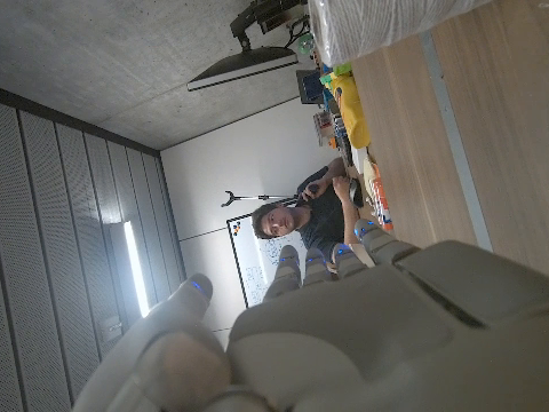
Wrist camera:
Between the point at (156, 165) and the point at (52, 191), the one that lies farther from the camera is the point at (156, 165).
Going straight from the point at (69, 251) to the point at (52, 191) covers 0.33 m.
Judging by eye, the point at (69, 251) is 1.38 m from the camera.
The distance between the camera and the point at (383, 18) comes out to 0.14 m.
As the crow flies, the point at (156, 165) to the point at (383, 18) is 2.62 m.
